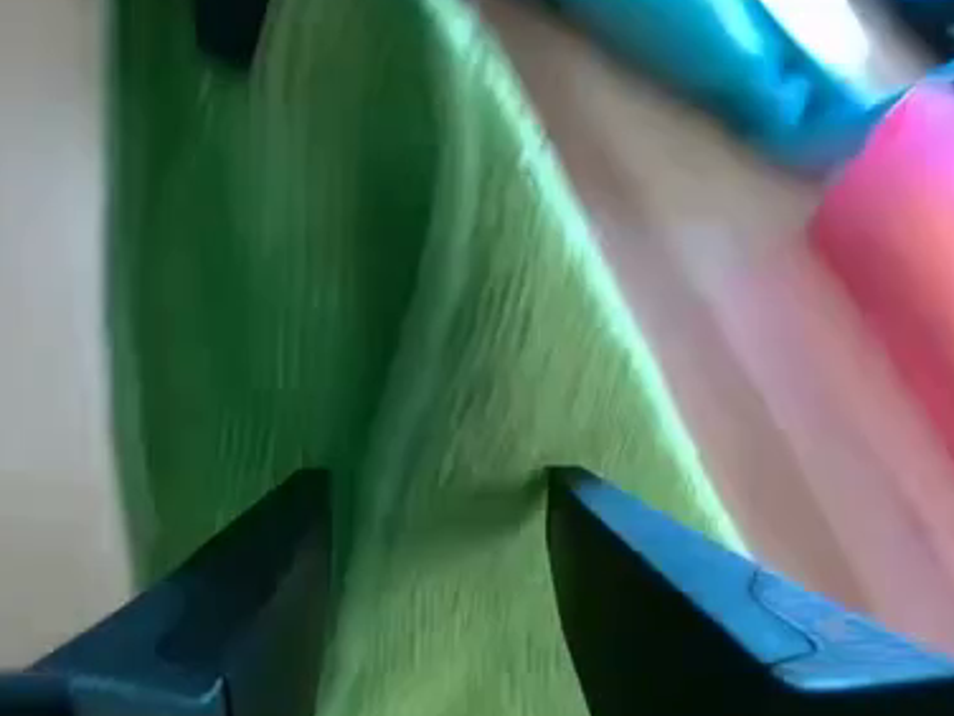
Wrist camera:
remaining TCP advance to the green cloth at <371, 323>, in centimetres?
1.7 cm
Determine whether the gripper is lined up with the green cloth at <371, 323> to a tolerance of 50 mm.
yes
